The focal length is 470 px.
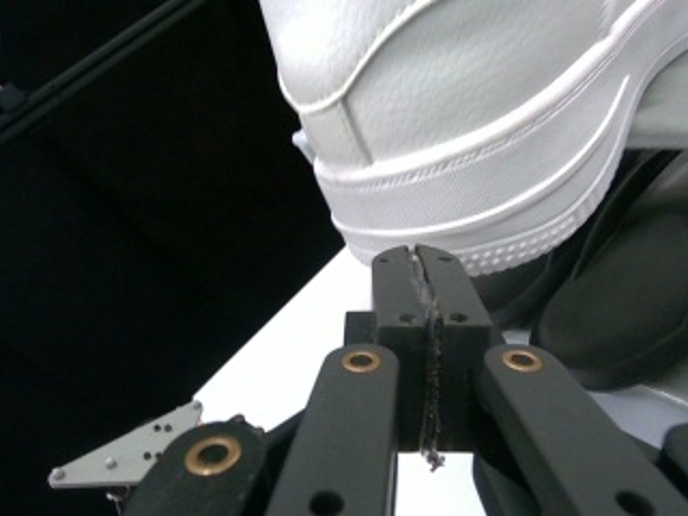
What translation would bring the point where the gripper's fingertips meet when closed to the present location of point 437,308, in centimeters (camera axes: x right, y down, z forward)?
(0.2, 0.3, -2.6)

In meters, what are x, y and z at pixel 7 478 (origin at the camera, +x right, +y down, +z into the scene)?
(-0.750, 0.493, 1.085)

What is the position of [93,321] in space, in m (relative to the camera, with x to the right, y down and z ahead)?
(-0.582, 0.148, 1.121)

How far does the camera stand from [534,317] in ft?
1.09

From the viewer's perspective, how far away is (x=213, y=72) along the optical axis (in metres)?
1.11

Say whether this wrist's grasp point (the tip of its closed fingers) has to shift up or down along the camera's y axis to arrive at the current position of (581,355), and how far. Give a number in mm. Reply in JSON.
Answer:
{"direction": "down", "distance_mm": 52}

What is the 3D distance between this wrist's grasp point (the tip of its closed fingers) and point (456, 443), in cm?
4.0

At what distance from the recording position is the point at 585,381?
0.864ft

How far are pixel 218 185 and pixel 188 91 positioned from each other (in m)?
0.23

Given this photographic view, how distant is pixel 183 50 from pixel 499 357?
1.16 m

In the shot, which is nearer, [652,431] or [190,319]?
[652,431]

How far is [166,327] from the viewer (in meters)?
1.21

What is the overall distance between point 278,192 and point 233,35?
15.40 inches

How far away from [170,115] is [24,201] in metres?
0.35

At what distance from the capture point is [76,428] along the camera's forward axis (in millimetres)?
1140

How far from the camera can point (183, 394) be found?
1.26 meters

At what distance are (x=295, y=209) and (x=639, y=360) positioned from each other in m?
1.11

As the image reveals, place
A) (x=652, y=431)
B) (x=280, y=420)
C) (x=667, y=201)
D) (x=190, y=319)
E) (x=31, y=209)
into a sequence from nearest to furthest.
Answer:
(x=652, y=431)
(x=667, y=201)
(x=280, y=420)
(x=31, y=209)
(x=190, y=319)

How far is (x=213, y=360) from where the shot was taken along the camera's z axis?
4.208 ft

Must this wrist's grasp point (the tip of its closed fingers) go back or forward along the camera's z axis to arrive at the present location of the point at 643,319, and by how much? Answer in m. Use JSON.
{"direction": "forward", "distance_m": 0.151}

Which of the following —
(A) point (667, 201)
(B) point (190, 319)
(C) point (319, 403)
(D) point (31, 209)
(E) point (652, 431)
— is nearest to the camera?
(C) point (319, 403)

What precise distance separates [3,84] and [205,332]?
686 mm

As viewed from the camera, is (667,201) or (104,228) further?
(104,228)

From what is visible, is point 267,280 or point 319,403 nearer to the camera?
point 319,403

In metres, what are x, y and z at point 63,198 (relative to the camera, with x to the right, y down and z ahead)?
(-0.601, -0.127, 1.035)

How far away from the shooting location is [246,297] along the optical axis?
1.29m

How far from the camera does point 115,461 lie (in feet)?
0.96
